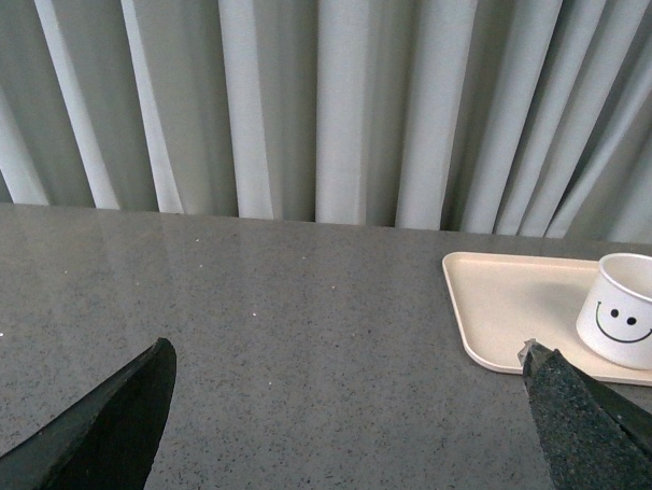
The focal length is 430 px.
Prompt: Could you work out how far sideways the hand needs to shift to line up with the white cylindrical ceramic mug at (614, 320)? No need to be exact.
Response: 29 cm to the right

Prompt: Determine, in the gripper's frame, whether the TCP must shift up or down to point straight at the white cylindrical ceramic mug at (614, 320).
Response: down

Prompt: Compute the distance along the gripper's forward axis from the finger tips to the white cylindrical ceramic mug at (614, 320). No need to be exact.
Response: 25 cm

